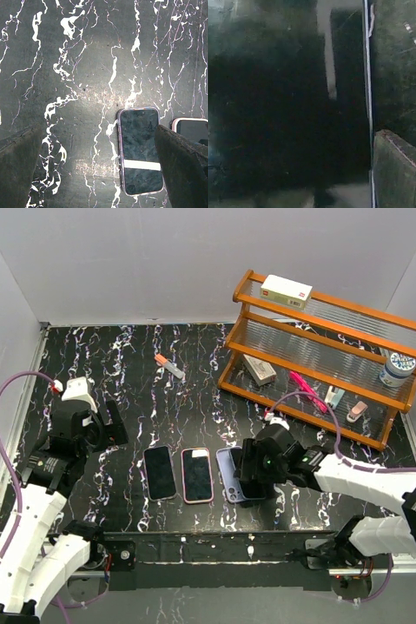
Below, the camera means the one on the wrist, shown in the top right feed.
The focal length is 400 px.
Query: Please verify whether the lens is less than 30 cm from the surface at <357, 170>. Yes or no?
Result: Yes.
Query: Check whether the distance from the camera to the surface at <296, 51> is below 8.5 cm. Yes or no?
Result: No.
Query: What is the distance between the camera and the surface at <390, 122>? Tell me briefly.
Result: Somewhere near 15.6 cm.
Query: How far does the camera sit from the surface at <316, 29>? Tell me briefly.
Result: Around 13.4 cm.
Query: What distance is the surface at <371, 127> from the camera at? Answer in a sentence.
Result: It's about 14.7 cm away.
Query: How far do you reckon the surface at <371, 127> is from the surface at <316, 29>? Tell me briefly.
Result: Straight line: 4.1 cm.
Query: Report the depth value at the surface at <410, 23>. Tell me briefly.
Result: Somewhere near 13.9 cm.
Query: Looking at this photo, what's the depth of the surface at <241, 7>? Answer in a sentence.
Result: It's about 12.9 cm away.
